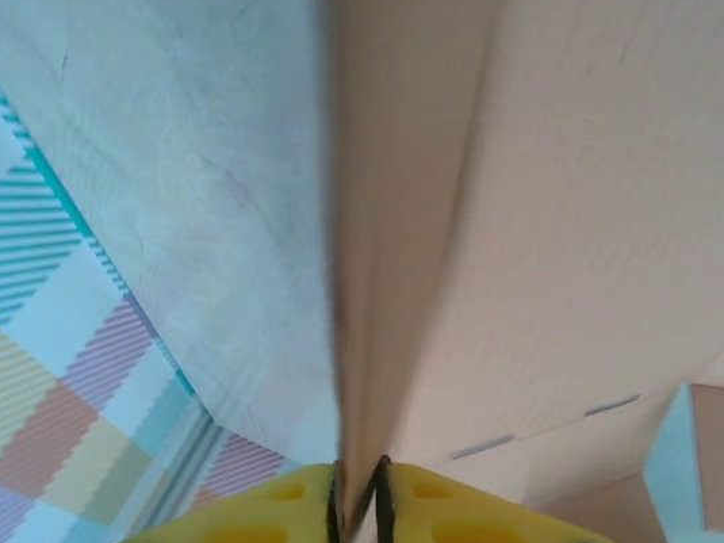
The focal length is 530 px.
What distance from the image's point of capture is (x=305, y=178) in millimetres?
219

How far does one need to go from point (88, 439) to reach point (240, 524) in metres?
0.51

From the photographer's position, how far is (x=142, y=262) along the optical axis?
1.185 feet

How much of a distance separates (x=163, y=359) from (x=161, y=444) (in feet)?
0.48

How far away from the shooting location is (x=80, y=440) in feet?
1.60

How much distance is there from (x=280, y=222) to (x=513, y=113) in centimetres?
16.3

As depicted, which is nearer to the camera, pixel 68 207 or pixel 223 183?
pixel 223 183

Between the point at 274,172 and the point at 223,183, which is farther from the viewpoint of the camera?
the point at 223,183

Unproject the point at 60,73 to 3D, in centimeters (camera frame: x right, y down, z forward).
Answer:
(-13.3, -8.7, 23.2)

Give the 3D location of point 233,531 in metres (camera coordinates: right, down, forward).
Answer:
(-0.017, 0.034, 0.068)

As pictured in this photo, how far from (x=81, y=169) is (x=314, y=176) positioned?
0.16 m

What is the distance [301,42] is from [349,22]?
0.07 meters

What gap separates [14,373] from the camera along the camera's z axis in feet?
1.25

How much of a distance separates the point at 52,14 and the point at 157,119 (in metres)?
0.05

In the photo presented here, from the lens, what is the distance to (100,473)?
1.781ft

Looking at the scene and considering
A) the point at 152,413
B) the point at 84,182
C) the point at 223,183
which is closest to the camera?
the point at 223,183

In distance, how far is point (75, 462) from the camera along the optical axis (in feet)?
1.62

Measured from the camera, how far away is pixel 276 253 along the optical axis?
27.8 cm

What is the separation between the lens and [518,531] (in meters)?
0.06

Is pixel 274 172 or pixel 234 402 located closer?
pixel 274 172

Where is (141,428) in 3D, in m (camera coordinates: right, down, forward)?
(-0.250, 0.178, 0.590)

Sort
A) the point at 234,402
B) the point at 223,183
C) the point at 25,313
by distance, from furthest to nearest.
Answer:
the point at 234,402 > the point at 25,313 > the point at 223,183

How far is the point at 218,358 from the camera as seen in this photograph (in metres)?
0.46
